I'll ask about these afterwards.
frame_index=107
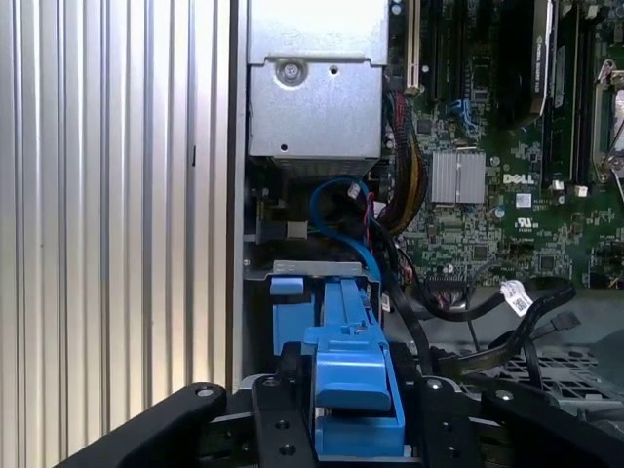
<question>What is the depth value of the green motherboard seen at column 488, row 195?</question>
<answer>approx. 12.8 in</answer>
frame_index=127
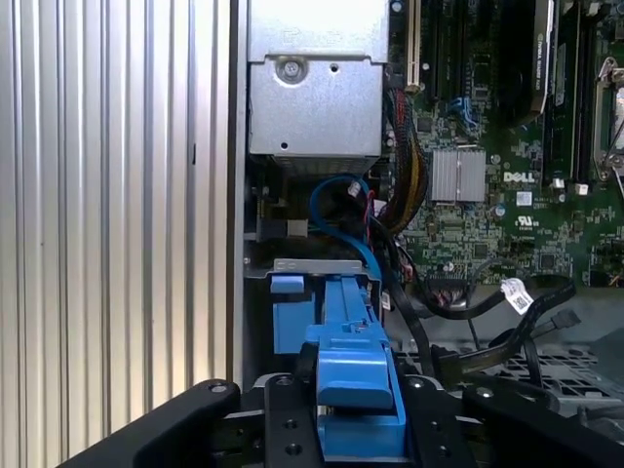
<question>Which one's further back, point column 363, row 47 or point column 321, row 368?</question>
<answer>point column 363, row 47</answer>
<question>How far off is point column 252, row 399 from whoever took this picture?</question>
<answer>approx. 4.3 in</answer>
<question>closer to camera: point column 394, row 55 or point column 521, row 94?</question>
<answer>point column 521, row 94</answer>
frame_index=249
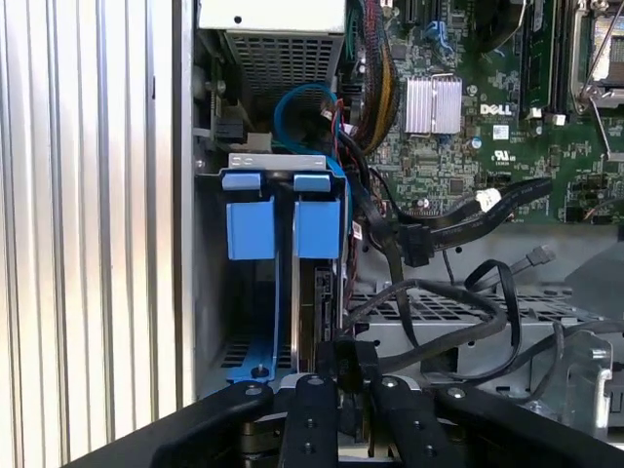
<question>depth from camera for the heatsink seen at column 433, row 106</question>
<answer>approx. 11.9 in</answer>
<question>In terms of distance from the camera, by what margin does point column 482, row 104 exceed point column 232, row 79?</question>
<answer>approx. 4.4 in</answer>
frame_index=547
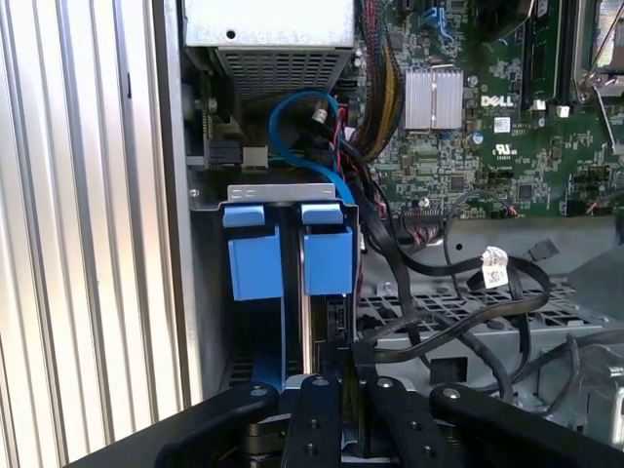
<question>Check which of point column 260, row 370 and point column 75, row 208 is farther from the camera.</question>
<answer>point column 75, row 208</answer>
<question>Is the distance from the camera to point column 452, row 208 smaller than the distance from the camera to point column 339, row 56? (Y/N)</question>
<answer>N</answer>
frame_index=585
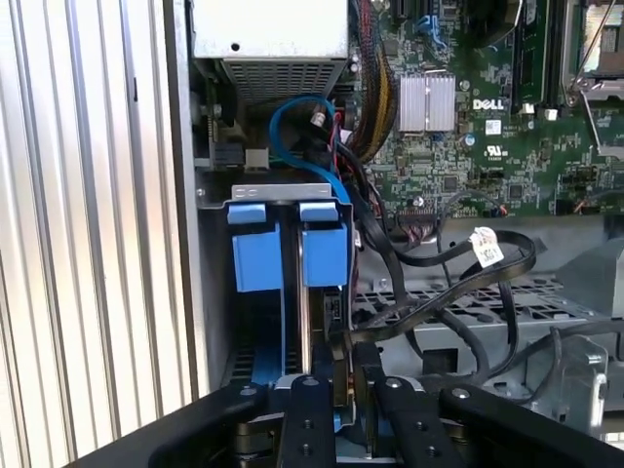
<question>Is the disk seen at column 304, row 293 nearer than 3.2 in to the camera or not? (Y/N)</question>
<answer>N</answer>
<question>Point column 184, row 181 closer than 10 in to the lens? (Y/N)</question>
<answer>Y</answer>
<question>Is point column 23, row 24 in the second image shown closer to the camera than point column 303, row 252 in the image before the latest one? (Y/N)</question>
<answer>N</answer>
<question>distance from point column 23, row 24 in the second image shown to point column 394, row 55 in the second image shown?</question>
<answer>approx. 13.1 in</answer>
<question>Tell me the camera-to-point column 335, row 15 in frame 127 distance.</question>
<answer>approx. 7.0 in</answer>
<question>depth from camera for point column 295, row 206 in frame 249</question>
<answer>approx. 6.9 in</answer>
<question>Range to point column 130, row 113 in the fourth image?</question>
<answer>approx. 11.7 in</answer>
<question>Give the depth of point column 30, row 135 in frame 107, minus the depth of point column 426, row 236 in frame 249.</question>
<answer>2.3 in</answer>
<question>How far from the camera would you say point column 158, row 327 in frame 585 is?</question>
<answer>approx. 13.2 in</answer>
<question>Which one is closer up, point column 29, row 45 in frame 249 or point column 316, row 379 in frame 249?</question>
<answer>point column 316, row 379 in frame 249</answer>
